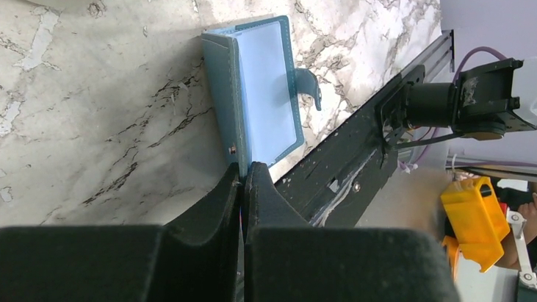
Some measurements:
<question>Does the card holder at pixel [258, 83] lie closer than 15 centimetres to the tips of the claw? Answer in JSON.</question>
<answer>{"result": true}</answer>
